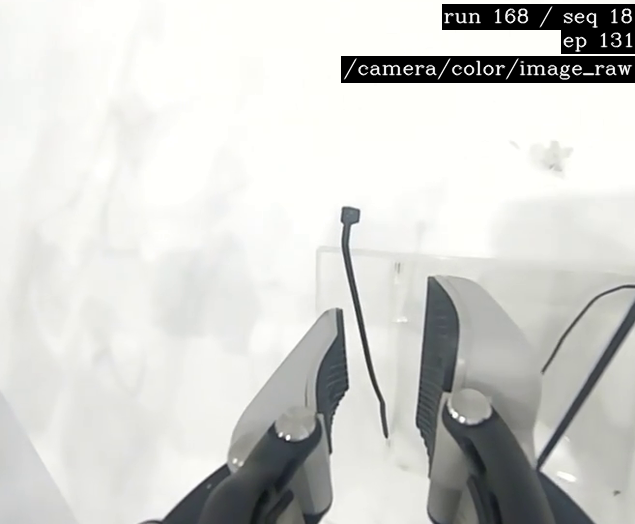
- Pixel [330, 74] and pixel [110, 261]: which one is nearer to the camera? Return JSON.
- {"answer": "pixel [330, 74]"}
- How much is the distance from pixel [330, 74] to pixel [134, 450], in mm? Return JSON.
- {"answer_mm": 274}
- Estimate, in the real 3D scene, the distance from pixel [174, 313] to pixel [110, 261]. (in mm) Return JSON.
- {"answer_mm": 81}
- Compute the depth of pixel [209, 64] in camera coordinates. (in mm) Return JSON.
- {"answer_mm": 241}
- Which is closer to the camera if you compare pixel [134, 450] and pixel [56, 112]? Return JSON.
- {"answer": "pixel [134, 450]"}
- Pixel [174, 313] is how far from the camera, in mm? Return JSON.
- {"answer_mm": 267}
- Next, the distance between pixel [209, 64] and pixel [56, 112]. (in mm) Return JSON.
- {"answer_mm": 184}
